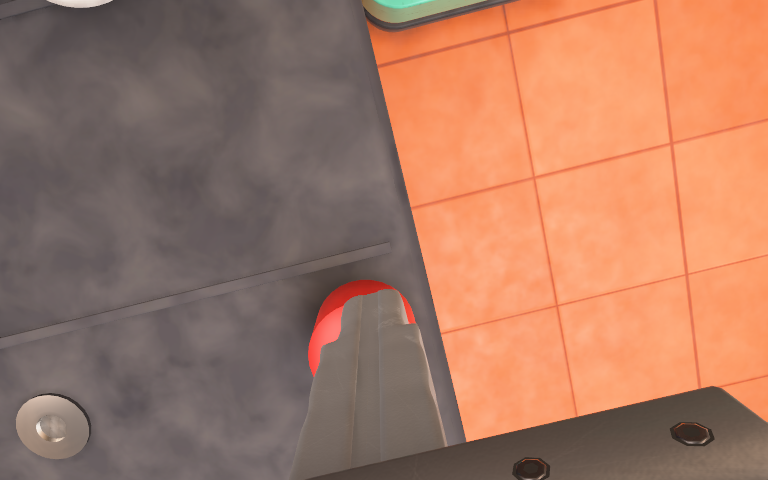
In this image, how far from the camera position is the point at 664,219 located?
1.07 meters

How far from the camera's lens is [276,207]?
0.33 metres

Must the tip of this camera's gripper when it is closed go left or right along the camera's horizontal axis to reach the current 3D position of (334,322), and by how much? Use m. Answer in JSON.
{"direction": "left", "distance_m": 0.027}

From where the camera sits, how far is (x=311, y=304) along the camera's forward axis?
0.34 metres

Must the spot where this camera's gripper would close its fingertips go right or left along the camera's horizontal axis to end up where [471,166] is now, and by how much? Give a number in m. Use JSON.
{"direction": "right", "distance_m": 0.189}

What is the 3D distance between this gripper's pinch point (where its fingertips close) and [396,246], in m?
0.15

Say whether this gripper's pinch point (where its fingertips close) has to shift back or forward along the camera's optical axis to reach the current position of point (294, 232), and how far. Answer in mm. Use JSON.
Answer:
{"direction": "forward", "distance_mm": 147}

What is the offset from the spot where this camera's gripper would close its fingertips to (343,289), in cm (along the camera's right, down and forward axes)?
(-2.5, 0.2, 14.4)

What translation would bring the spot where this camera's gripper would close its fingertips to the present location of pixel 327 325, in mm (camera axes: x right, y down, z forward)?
(-32, 20, 110)

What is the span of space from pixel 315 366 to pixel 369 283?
0.07m

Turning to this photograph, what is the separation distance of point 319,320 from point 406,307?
5.9 cm

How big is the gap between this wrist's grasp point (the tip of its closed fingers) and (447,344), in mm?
979

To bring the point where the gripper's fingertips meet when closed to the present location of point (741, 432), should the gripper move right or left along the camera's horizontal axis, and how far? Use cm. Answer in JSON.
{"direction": "right", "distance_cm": 4.6}

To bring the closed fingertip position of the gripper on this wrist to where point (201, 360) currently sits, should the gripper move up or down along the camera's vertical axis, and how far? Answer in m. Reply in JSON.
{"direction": "down", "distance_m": 0.055}

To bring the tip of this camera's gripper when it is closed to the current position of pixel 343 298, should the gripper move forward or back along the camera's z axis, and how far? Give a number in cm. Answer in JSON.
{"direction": "forward", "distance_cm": 12.5}

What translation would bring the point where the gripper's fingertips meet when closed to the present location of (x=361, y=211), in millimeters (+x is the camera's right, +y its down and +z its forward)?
(-13, -50, 145)

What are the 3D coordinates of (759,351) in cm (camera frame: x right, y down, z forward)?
(88.5, 26.3, 115.0)

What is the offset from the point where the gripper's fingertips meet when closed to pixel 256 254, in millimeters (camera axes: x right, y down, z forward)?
(-85, -21, 149)

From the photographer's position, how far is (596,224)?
1.07 metres

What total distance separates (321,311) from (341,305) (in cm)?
2.8
